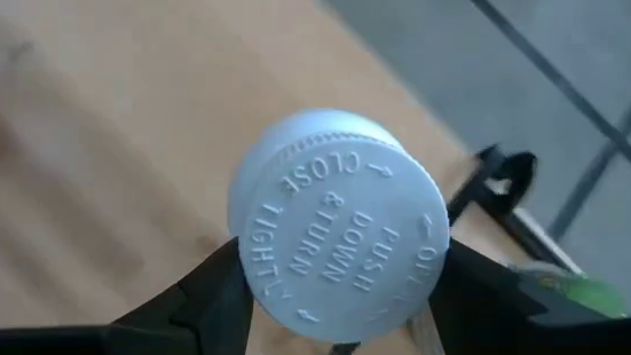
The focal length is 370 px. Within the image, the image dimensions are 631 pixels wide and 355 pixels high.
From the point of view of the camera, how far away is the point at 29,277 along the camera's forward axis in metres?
0.338

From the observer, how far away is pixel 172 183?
387 millimetres

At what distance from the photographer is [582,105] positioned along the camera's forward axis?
1.697m

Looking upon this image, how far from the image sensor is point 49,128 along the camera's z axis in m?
0.372

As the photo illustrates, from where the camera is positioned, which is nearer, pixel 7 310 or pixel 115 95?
pixel 7 310

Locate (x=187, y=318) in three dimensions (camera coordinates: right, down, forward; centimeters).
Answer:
(-2.1, 2.3, 5.9)

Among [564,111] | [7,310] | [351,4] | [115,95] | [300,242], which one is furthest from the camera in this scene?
[564,111]

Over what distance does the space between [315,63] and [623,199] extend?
1.811 m

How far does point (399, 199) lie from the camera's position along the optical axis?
8.7cm

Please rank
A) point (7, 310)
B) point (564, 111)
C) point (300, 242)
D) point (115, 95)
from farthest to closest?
1. point (564, 111)
2. point (115, 95)
3. point (7, 310)
4. point (300, 242)

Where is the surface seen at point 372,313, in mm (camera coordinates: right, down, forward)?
(14, 34, 92)

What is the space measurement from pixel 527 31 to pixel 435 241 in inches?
78.08

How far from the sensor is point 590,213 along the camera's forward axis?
1586mm

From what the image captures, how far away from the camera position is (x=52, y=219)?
35.3 cm

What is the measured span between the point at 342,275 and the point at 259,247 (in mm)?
21

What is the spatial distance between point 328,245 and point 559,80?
1.993 meters

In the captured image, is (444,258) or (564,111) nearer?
(444,258)

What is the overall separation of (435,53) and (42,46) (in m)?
1.462

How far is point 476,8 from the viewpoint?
1.665 m

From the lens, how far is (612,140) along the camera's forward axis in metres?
1.697

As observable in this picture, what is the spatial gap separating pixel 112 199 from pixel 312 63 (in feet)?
0.892

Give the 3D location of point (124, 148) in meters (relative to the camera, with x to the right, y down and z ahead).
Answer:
(-0.202, -0.031, 0.385)

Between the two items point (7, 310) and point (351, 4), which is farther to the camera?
point (351, 4)
